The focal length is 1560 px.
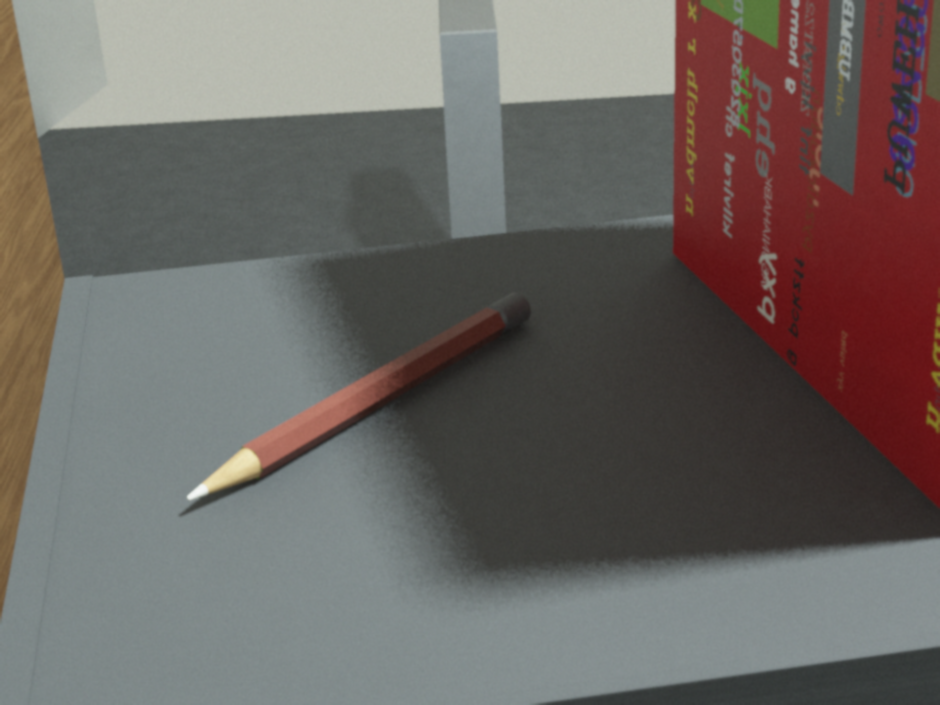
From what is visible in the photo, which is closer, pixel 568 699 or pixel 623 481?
pixel 568 699

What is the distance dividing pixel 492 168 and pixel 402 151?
1.621m

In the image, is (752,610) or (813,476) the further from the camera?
(813,476)

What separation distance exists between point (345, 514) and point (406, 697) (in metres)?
0.066

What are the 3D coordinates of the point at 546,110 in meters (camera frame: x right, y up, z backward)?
(0.245, 0.772, -4.985)

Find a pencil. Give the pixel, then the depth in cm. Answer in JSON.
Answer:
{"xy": [367, 395], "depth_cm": 39.0}

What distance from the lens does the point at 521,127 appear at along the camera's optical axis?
4.848 metres

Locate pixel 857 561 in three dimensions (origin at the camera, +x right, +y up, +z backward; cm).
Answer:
(8.1, -4.4, -32.8)

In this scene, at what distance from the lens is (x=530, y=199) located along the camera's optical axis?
432.0 cm

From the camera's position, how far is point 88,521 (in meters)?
0.357

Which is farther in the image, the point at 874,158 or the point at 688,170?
the point at 688,170

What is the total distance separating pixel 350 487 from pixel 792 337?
0.398 ft

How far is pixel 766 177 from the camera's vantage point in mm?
399

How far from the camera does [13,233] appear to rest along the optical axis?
2682mm

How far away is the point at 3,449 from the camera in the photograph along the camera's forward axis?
2.557 m

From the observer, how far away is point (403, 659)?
0.307m

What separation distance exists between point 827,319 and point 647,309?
71mm

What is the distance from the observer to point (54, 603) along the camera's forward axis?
0.330m
